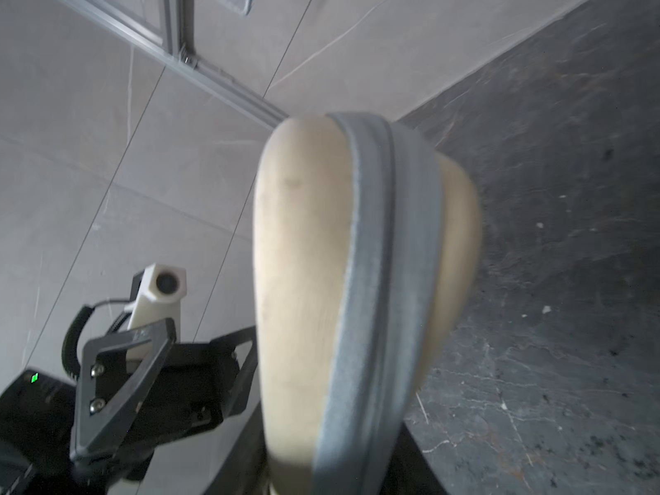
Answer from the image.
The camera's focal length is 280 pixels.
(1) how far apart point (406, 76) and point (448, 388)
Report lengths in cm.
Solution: 42.5 centimeters.
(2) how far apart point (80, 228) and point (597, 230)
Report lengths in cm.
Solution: 74.8 centimeters.
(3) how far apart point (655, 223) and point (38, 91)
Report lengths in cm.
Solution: 85.9 centimeters.
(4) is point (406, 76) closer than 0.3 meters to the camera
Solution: No.
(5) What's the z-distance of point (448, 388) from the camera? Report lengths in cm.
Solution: 25.9 centimeters.
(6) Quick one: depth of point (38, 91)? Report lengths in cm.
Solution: 51.1 centimeters.
